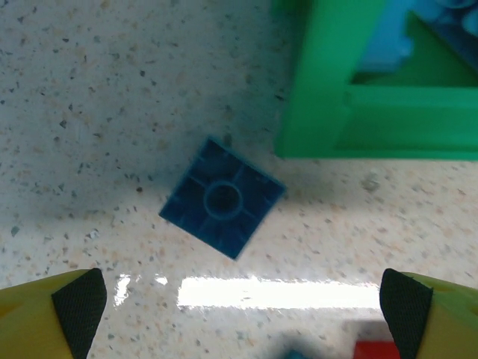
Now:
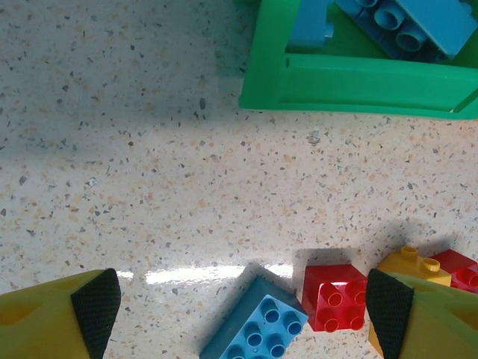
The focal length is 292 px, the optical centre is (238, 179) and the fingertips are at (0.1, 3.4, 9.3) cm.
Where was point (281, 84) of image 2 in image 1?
[336, 125]
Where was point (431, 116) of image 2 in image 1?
out of view
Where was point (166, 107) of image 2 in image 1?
[183, 145]
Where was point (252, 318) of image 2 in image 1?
out of view
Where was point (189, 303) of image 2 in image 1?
out of view
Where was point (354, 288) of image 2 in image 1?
out of view
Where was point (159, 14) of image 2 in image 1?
[175, 31]
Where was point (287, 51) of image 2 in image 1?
[347, 81]
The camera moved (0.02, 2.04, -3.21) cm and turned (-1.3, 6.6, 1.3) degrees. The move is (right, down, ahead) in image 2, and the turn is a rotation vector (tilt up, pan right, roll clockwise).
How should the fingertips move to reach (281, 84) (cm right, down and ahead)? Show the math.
Same point in image 1: (336, 125)
Lens distortion: small
Corrected for the turn = (336, 125) rotated by (1.3, -6.6, -1.3) degrees = (299, 118)
Shift in y = 118 - 84 = 34 px
Pixels from centre = 118 - 179 = -61 px
Depth = (focal length · move down - pixels from centre · move ahead) / shift = (292 · 2.04 - (-61) · (-3.21)) / 34 = (595.68 - 195.81) / 34 = 399.87 / 34 = 11.8 cm
Right of the camera = (x - centre x) · depth / focal length = (281 - 238) · 11.8 / 292 = 1.7 cm
Down from the camera = (y - centre y) · depth / focal length = (84 - 179) · 11.8 / 292 = -3.8 cm
Offset = (right, down, depth) - fingertips = (1.7, -3.8, 11.8) - (0.1, 3.4, 9.3) = (1.6, -7.2, 2.5) cm
Would the fingertips close on that exact spot? no
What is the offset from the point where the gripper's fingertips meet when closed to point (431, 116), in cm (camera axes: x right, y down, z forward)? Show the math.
Same point in image 1: out of view, so can't triangulate
Estimated depth ≈ 13.9 cm
Right of the camera = (x - centre x) · depth / focal length = (431 - 238) · 13.9 / 292 = 9.2 cm
Down from the camera = (y - centre y) · depth / focal length = (116 - 179) · 13.9 / 292 = -3.0 cm
Offset = (right, down, depth) - fingertips = (9.2, -3.0, 13.9) - (0.1, 3.4, 9.3) = (9.1, -6.4, 4.6) cm
Would the fingertips close on that exact spot? no
